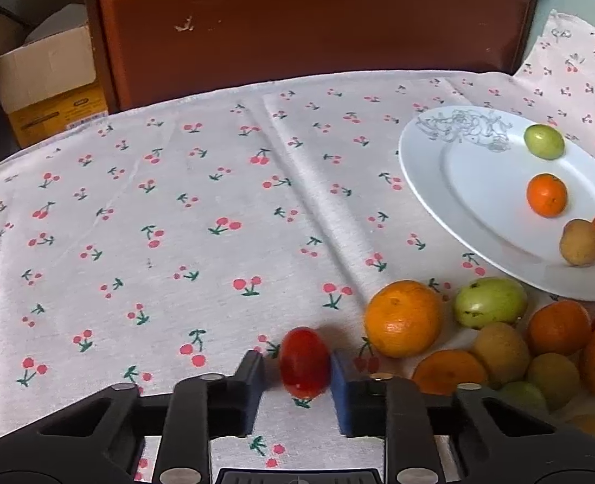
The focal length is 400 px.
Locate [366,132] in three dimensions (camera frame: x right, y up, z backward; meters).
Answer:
(0.053, 0.083, -0.298)

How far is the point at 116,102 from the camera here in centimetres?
30.7

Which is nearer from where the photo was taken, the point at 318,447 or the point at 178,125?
the point at 318,447

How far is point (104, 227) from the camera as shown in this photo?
0.224 m

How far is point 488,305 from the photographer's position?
0.170m

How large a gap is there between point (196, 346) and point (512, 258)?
0.171 m

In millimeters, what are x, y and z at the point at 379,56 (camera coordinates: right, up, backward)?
(78, 180, -356)

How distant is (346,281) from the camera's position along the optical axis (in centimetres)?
20.2

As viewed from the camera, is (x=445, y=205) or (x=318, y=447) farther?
(x=445, y=205)

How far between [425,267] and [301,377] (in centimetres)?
9.9

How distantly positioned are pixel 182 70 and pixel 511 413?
0.325 metres

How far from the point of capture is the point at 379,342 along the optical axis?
6.44 inches

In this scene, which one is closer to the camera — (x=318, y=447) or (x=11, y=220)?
(x=318, y=447)

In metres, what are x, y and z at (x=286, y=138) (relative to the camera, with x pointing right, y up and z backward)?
(-0.008, 0.075, -0.286)

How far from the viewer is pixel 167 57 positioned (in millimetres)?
291

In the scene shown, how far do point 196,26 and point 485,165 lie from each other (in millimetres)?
246

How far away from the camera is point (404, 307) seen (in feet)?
0.530

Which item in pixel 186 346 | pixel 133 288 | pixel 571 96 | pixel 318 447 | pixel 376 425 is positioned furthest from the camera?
pixel 571 96

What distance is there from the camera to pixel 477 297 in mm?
174

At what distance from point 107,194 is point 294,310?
0.150 metres

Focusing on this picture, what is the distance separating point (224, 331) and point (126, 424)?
101mm

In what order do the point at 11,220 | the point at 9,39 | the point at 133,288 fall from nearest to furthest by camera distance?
the point at 133,288
the point at 11,220
the point at 9,39

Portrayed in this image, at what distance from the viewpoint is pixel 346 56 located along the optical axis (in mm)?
347
